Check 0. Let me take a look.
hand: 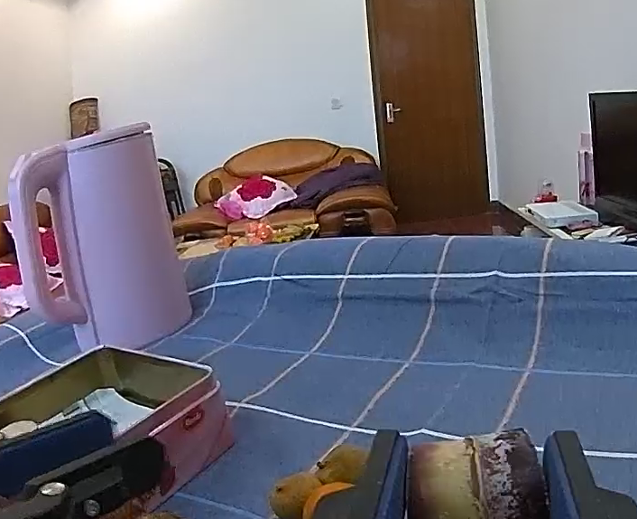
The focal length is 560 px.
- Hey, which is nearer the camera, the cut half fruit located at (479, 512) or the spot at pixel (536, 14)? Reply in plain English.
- The cut half fruit located at (479, 512), I think.
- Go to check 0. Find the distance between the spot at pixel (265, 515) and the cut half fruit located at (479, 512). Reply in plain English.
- It's about 0.6 feet.
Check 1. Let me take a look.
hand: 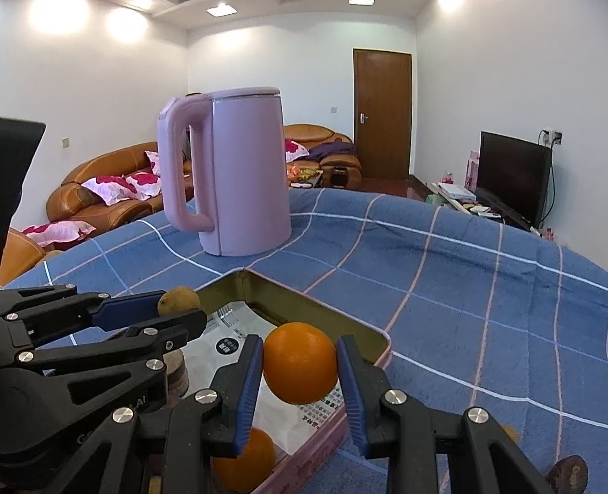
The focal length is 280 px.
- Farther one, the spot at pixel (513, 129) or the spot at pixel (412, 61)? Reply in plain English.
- The spot at pixel (412, 61) is farther.
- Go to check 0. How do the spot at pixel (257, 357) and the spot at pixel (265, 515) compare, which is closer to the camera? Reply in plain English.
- The spot at pixel (265, 515) is the nearer one.
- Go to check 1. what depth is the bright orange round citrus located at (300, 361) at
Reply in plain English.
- About 0.3 feet from the camera.
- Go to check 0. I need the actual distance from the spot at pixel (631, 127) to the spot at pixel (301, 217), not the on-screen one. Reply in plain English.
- The distance is about 6.8 feet.
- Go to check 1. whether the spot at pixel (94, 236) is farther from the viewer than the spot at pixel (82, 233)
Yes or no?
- yes
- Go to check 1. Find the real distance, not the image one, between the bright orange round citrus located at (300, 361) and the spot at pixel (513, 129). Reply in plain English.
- About 7.0 feet.
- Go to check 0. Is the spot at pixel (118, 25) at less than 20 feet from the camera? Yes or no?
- yes
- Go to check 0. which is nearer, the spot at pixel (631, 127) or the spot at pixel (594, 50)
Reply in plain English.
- I'd say the spot at pixel (631, 127).
